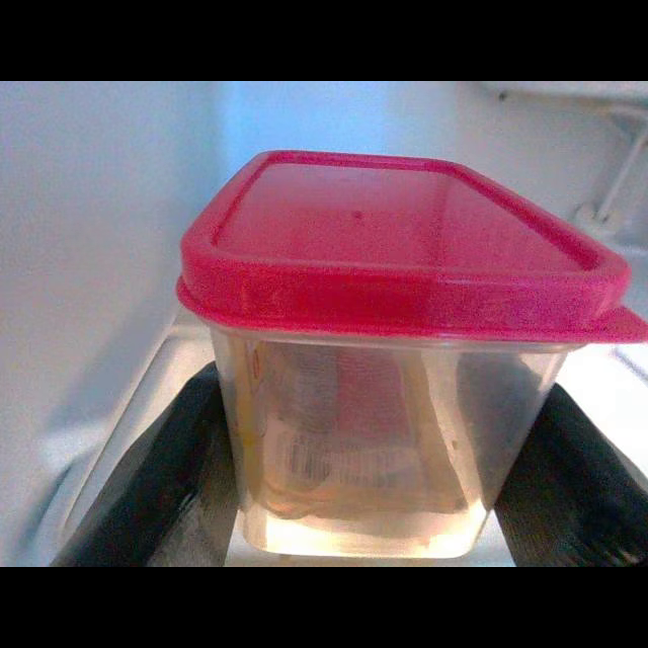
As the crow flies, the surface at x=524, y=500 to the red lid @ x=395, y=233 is 0.055 m.
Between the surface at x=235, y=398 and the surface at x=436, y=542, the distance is 0.053 m.
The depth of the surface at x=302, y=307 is 0.055 m.
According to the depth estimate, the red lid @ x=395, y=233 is 0.084 m from the camera.
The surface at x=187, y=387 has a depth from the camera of 0.074 m.
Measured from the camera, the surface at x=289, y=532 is 0.085 m away.
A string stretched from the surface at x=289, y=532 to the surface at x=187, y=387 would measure 0.037 m.
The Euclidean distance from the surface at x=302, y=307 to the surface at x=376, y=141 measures 0.239 m.
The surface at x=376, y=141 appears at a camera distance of 0.262 m.
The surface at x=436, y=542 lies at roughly 0.084 m from the camera.
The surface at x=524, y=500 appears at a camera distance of 0.071 m.
